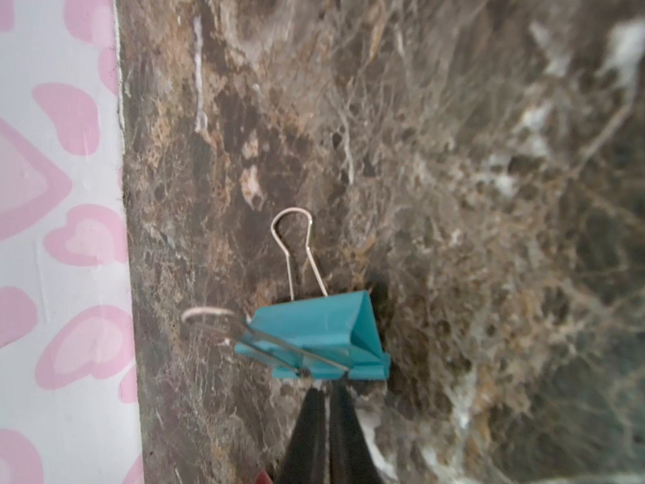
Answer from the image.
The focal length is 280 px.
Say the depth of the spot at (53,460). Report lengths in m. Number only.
0.201
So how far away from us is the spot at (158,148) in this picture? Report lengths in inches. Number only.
5.7
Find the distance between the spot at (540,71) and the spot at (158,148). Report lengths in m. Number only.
0.157
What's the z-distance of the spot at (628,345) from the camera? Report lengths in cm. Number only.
6.7
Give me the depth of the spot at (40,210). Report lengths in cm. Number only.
16.8
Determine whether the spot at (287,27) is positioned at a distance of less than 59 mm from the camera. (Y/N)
N
